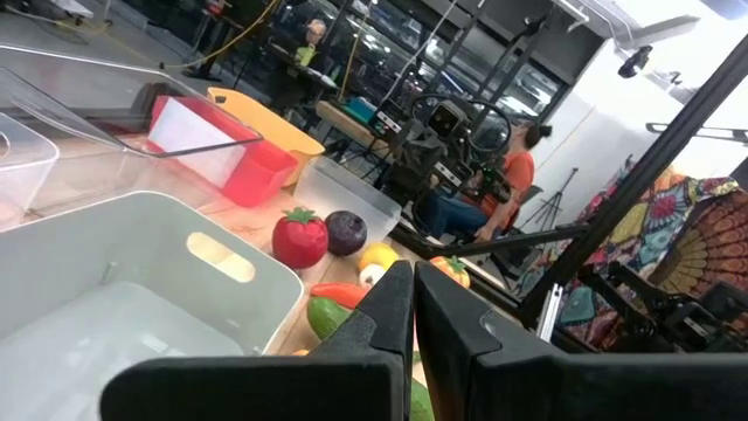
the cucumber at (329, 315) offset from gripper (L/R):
left by 6 cm
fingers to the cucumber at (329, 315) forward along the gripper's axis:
20 cm
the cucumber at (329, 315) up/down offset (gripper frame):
down by 15 cm
